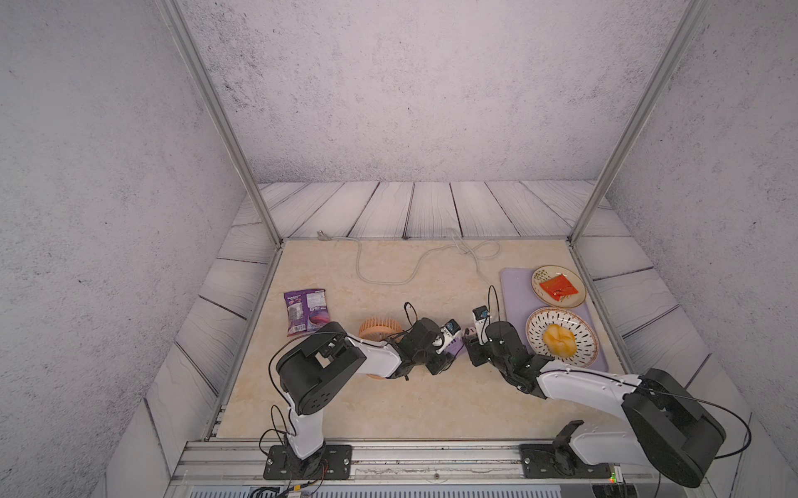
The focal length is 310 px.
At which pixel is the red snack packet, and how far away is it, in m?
(558, 286), 1.052 m
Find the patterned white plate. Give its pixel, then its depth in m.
(544, 317), 0.983 m
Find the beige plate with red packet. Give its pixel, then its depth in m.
(557, 285), 1.064 m
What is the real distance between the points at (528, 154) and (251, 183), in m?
0.911
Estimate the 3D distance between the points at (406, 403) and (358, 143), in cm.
77.6
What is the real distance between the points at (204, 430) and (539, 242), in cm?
124.8
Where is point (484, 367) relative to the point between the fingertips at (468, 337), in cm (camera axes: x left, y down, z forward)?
-4.8, 8.9, 0.8
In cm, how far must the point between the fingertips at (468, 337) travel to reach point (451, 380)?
12.8
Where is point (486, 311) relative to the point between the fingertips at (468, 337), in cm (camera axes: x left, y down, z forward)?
-2.2, -9.2, -11.9
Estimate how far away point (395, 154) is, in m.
1.001
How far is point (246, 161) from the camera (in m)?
1.008
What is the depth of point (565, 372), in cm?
58.4
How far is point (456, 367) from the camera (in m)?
0.909
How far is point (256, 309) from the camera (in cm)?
108.3
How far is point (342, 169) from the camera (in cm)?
104.5
